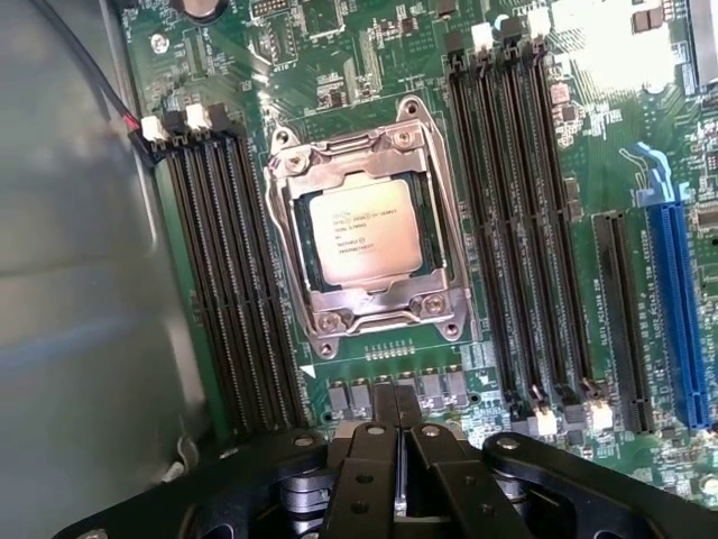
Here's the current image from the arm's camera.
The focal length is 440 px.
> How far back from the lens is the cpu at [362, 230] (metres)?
0.182 m
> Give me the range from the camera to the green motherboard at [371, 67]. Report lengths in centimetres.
18.2 cm
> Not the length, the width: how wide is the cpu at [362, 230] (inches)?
1.7 in
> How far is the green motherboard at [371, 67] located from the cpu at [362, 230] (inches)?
2.7 in
